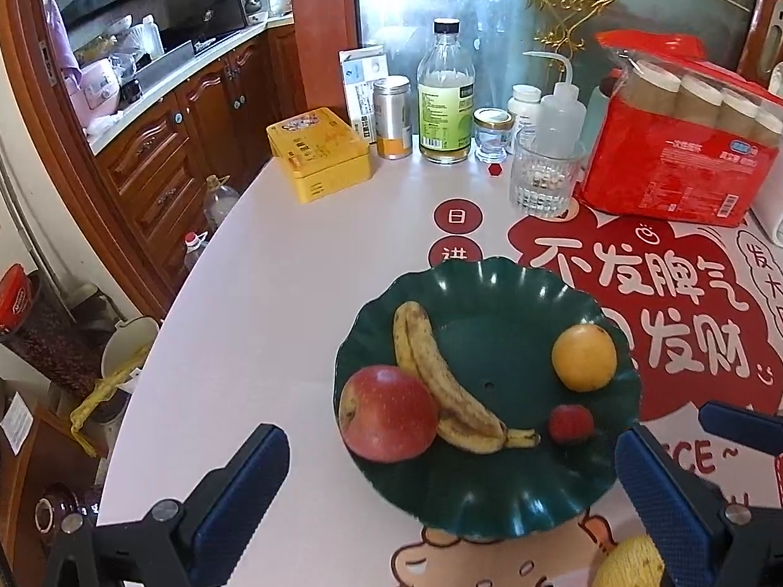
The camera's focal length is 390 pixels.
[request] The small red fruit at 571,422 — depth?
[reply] 261 mm
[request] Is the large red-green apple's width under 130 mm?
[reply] Yes
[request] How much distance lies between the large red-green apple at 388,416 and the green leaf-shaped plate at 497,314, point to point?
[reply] 159 mm
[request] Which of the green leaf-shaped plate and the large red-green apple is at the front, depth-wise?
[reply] The large red-green apple
